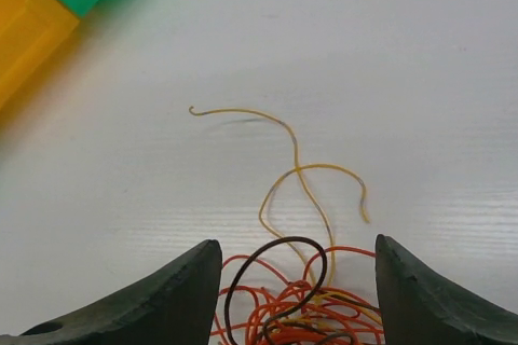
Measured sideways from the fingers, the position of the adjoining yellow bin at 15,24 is 18 centimeters left.
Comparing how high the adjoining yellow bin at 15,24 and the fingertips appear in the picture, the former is higher.
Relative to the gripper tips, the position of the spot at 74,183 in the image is higher.
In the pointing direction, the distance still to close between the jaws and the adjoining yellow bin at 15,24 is 17 centimeters.
